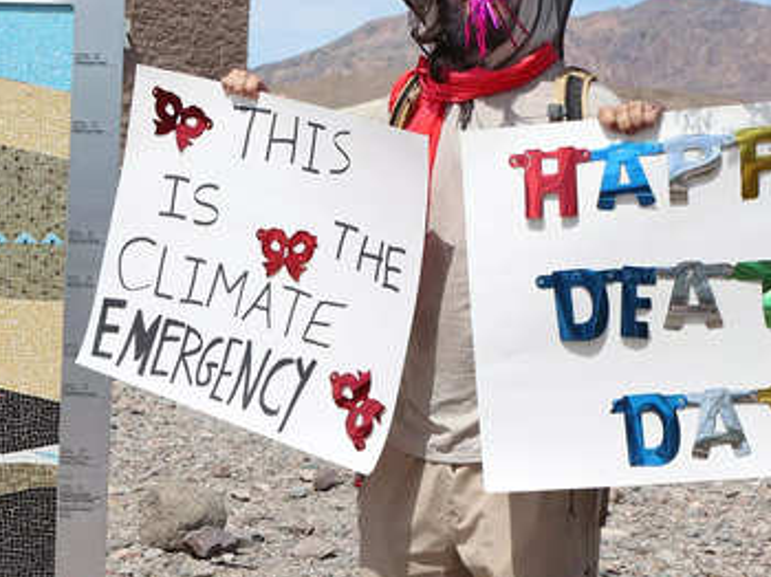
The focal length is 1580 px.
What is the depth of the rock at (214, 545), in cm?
723.4
